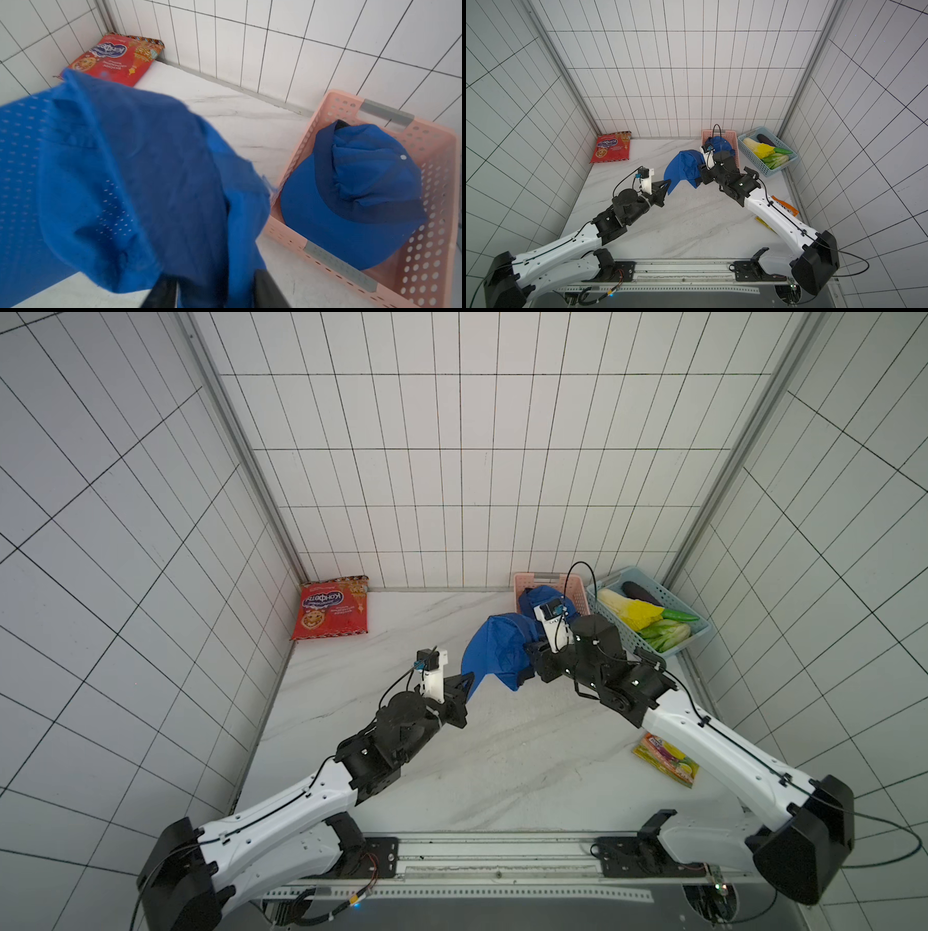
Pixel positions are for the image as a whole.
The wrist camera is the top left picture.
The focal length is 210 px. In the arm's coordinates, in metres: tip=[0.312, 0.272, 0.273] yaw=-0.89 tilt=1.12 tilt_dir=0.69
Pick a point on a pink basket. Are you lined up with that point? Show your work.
Pink basket: pixel (441, 227)
Spot straight below the gripper: (215, 281)
Offset right in the image ~ 0.299 m
Offset up in the image ~ 0.091 m
Image right, in the arm's axes = (cos(yaw), sin(yaw)) = (cos(-0.89), sin(-0.89)) = (0.629, -0.777)
Image up, in the arm's axes = (-sin(yaw), cos(yaw)) = (0.777, 0.629)
Move = offset right * image right + offset up * image up = 0.299 * (0.629, -0.777) + 0.091 * (0.777, 0.629) = (0.259, -0.175) m
Target = tip + move = (0.312, 0.272) + (0.259, -0.175) = (0.571, 0.097) m
Distance to move = sqrt(0.259**2 + (-0.175)**2) = 0.313 m
Lined up (within 0.02 m)? 0.313 >= 0.02, so no
